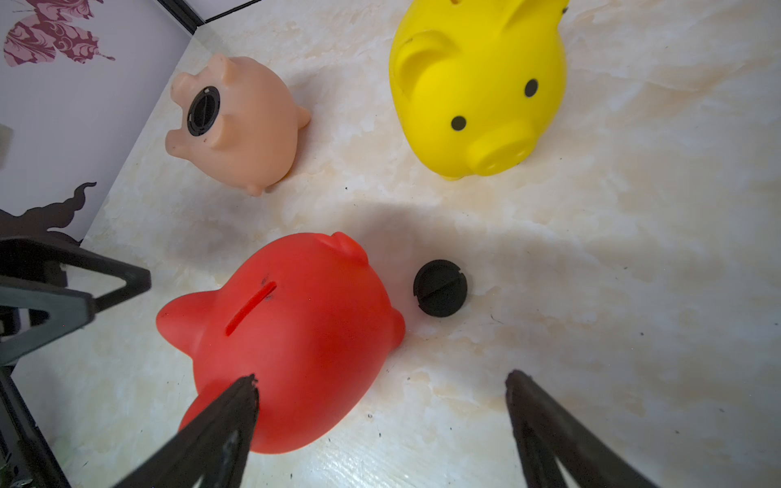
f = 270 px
which is closer to the gripper fingertips, the red piggy bank at x=302, y=322 or the peach piggy bank at x=242, y=117?
The red piggy bank
Does the distance from the fingertips to the yellow piggy bank at x=478, y=63, in a straight line, come to more than 19 centimetres? True or false?
False
